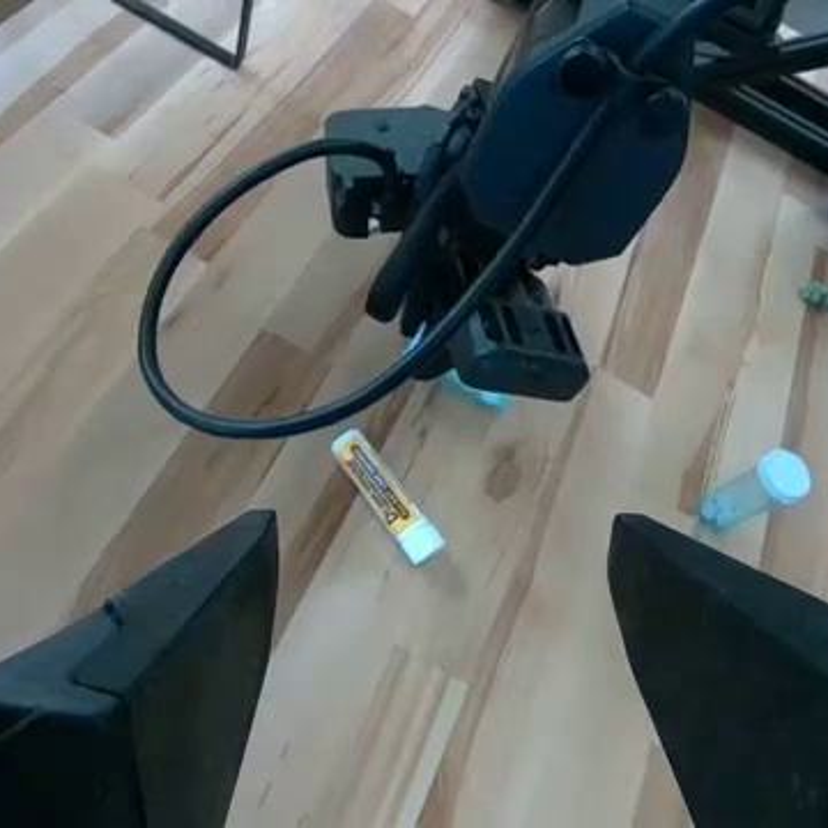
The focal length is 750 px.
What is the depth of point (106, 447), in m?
0.35
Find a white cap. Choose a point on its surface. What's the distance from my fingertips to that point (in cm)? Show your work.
Where the fingertips would meet: at (460, 550), depth ≈ 11.0 cm
White cap: at (783, 468), depth ≈ 37.8 cm
Ahead = object depth - fingertip depth = 37.8 - 11.0 = 26.8 cm
Right of the fingertips ≈ 19.0 cm
Down from the fingertips ≈ 0.6 cm
Straight-line distance = √(ahead² + right² + down²) = √(26.8² + 19.0² + 0.6²) = 32.9 cm
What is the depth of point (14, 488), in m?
0.33
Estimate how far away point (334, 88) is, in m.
0.50
